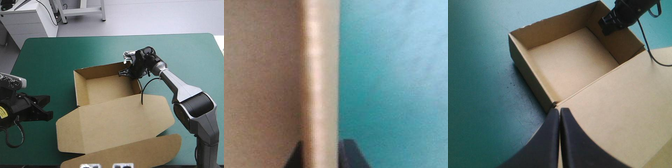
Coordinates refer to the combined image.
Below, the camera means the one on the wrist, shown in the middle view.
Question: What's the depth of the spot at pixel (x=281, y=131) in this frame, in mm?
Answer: Estimated at 172 millimeters.

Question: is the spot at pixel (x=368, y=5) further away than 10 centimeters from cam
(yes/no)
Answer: yes

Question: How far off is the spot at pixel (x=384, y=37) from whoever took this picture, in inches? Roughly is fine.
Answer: The depth is 6 inches.

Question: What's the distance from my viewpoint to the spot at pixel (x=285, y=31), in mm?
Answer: Around 162 millimeters.

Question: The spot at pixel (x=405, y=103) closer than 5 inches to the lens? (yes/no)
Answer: no

